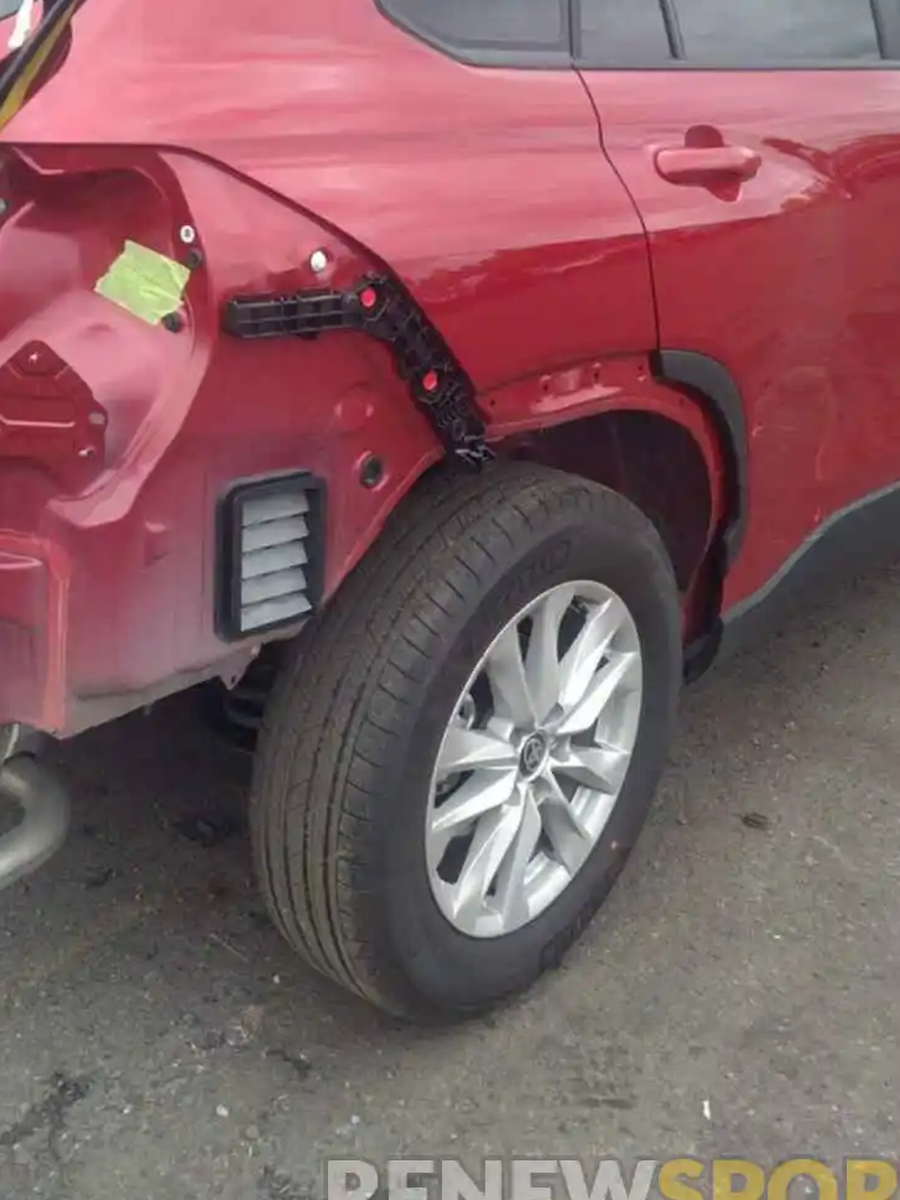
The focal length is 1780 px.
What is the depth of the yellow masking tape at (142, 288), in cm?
210.2
